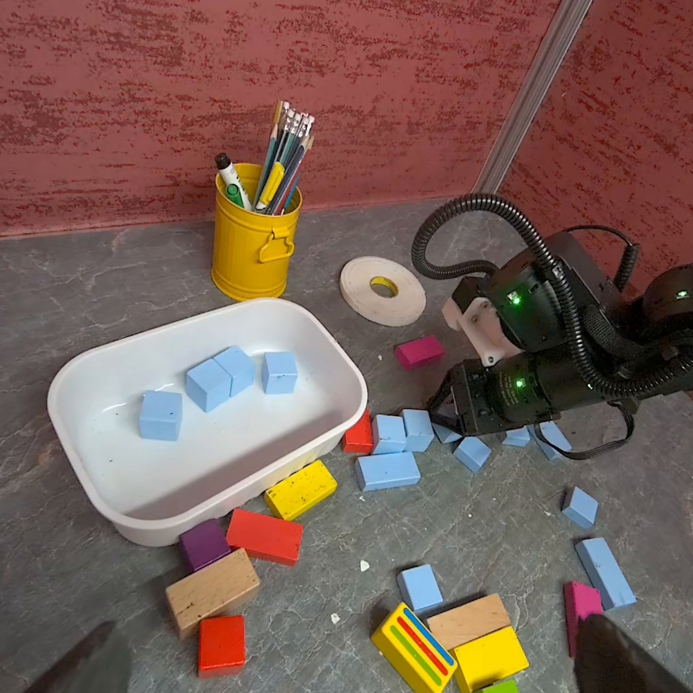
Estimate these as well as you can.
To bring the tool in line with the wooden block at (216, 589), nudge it left.
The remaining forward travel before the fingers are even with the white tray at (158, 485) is 24.4 centimetres.
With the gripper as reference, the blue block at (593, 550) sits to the right.
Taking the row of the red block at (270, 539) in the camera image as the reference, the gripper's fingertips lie below it.
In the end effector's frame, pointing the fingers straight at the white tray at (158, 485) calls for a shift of 16.4 centimetres left and 15.8 centimetres down.
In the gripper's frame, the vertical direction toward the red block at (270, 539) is down.
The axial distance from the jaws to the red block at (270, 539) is 21.5 centimetres.
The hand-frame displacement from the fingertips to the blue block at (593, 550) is 24.1 centimetres right, 25.6 centimetres down and 27.1 centimetres forward.
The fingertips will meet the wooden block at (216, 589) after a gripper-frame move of 9.7 centimetres left, 18.1 centimetres down and 16.4 centimetres forward.
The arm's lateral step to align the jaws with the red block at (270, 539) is 6.7 centimetres left.
